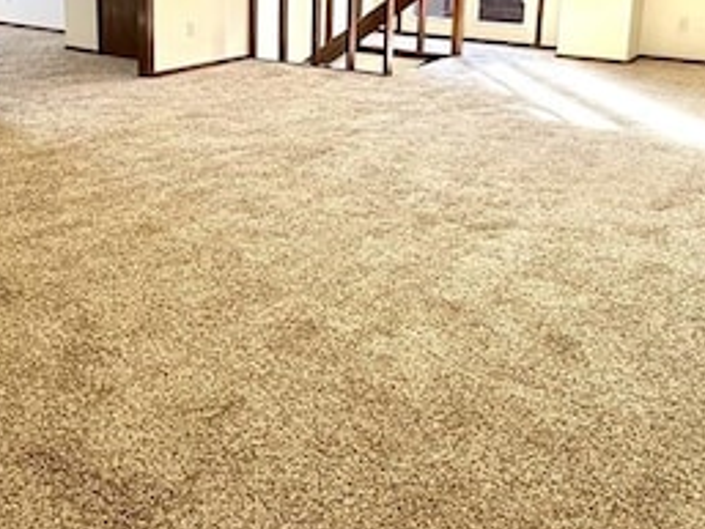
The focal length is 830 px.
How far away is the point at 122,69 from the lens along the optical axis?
6.58 meters

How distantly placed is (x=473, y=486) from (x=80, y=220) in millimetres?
1960

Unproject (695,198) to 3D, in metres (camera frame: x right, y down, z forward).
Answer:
(1.41, -0.31, 3.93)

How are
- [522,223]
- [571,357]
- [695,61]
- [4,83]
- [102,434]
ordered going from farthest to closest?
[695,61], [4,83], [522,223], [571,357], [102,434]

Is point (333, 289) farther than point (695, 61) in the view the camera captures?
No

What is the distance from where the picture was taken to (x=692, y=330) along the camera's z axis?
269cm

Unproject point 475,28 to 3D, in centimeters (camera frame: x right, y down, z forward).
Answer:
(121, -244, 873)

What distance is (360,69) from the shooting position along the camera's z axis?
22.6ft

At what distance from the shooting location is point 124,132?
4.56m

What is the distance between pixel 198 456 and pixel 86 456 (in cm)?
25

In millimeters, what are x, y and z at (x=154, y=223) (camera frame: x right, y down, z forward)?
(-789, -163, 3210)

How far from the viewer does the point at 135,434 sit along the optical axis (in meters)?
1.91

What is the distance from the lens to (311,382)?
2.19 m

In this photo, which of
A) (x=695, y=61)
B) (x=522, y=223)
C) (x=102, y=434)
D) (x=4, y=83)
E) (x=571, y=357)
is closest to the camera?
(x=102, y=434)

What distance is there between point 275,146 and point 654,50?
483 cm

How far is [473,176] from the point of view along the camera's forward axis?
13.4ft

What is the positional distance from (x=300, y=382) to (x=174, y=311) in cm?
53

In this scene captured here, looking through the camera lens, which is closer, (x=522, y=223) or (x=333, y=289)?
(x=333, y=289)

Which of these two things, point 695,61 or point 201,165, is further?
point 695,61

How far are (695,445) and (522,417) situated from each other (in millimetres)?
362

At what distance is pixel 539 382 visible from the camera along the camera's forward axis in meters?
2.32

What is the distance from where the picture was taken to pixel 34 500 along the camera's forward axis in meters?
1.66

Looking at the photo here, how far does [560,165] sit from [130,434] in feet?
9.87
